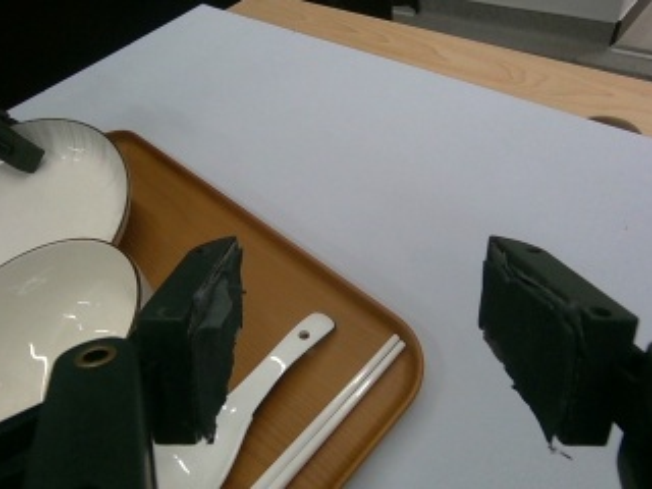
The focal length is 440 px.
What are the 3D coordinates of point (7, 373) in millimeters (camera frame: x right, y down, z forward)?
(-168, 68, 231)

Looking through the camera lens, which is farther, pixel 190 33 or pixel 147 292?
pixel 190 33

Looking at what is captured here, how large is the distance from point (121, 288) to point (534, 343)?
0.21 meters

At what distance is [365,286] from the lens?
27.3cm

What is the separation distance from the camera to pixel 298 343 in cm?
24.0

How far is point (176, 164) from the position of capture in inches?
14.64

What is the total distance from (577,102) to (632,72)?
54.05 inches

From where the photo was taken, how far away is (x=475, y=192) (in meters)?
0.31

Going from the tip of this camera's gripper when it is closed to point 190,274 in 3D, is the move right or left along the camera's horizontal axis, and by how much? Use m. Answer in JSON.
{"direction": "left", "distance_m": 0.034}

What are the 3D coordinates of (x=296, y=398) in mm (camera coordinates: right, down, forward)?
(-16, 81, 232)

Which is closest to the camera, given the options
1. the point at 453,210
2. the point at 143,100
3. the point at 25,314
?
the point at 25,314

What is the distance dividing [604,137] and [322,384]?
26.8cm

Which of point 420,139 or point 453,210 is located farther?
point 420,139

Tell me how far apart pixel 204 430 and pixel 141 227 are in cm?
29.5

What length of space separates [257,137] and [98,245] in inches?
7.60

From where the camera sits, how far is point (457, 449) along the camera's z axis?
0.21 meters

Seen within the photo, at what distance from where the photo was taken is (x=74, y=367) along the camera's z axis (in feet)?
0.21

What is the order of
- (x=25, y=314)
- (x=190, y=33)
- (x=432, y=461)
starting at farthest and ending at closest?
(x=190, y=33)
(x=25, y=314)
(x=432, y=461)

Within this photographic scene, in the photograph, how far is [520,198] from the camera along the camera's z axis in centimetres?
29.7

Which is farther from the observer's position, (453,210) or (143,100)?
(143,100)

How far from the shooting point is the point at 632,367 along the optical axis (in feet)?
0.22

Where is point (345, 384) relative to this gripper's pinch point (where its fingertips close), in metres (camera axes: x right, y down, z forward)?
(0.002, 0.067, 0.120)

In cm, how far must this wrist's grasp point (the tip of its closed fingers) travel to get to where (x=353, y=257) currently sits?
17.7

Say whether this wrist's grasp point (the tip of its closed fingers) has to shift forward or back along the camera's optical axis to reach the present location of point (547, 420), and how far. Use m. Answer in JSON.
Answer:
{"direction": "back", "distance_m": 0.037}

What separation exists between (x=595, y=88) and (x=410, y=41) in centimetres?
19.9

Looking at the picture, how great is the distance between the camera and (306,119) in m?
0.40

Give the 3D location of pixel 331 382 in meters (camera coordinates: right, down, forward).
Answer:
(0.003, 0.073, 0.234)
